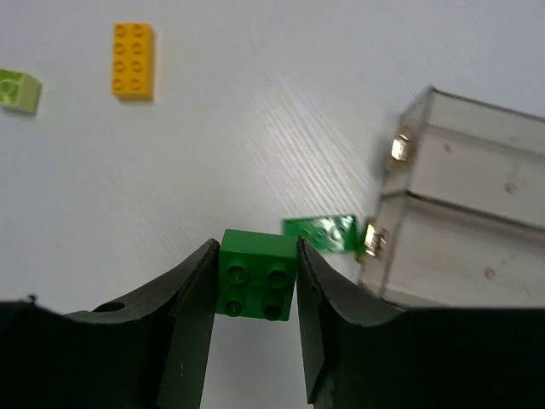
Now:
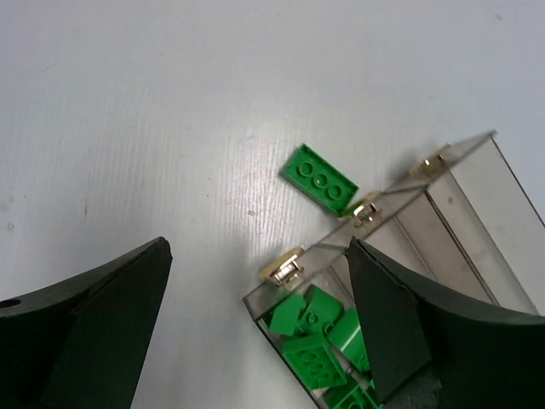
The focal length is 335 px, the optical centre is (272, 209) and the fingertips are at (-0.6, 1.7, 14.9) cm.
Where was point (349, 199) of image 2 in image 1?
[355, 229]
